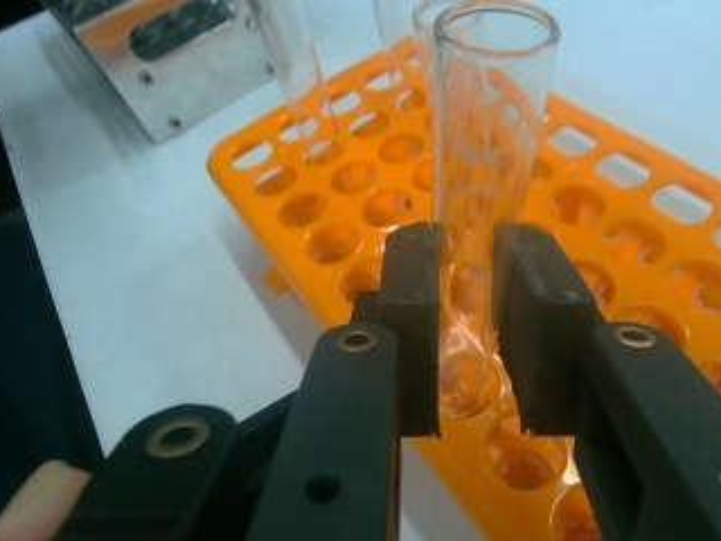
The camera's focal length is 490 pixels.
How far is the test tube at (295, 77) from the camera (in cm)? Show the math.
Actual size ≈ 1.3 cm
Edges: (281, 83), (319, 69)
Size in the image = √((319 − 281)² + (83 − 69)²) = 40 px
Distance = focal length × actual size / size in the image = 490 × 1.3 / 40 = 15.9 cm
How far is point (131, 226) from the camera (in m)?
0.262
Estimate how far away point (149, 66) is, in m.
0.275
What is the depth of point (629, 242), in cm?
14.9
